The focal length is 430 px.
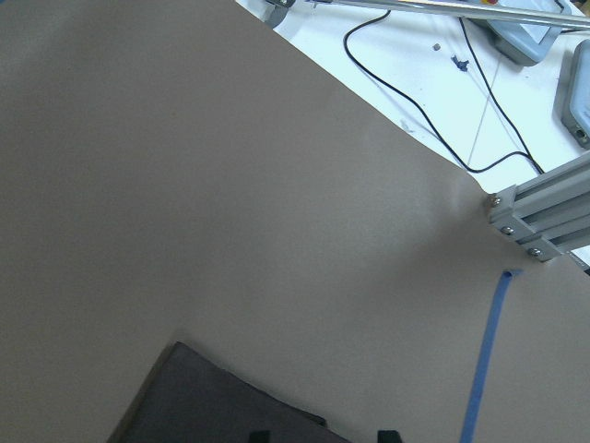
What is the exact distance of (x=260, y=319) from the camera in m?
0.254

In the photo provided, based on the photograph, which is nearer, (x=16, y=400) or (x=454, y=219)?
(x=16, y=400)

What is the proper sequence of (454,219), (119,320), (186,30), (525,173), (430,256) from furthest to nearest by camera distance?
(525,173), (454,219), (430,256), (186,30), (119,320)

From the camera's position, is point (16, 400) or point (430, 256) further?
point (430, 256)

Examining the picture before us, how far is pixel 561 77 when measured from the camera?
717 millimetres

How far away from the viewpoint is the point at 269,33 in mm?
331

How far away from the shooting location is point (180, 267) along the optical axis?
0.245m

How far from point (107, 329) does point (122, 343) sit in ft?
0.034

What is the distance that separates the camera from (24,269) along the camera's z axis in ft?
0.697

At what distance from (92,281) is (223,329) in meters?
0.074

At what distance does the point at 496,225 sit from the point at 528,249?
0.036 metres

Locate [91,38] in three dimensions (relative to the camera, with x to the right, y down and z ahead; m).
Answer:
(-0.128, -0.116, 0.268)

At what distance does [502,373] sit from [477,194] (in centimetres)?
14.6

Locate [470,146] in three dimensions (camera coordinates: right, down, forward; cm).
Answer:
(22.7, -10.1, 55.6)

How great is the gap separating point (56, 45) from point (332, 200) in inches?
7.82

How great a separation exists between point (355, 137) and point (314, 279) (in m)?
0.122

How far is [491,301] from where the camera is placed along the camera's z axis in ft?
1.106

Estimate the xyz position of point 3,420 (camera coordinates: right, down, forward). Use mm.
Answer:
(-130, 87, 189)

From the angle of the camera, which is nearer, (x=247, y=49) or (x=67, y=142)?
(x=67, y=142)

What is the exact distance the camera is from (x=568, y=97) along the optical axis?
67.3 cm

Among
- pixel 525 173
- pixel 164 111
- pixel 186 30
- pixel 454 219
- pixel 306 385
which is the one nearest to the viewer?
pixel 306 385

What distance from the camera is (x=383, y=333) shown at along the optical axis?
286 millimetres

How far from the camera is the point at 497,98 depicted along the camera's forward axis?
2.026 ft
